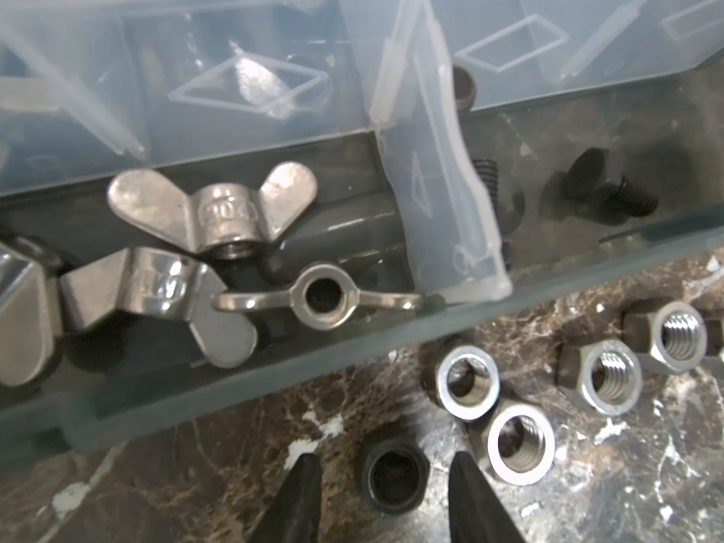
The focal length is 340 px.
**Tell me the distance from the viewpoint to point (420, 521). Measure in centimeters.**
11.0cm

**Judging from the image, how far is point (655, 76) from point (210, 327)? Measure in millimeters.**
193mm

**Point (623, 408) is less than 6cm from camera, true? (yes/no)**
no

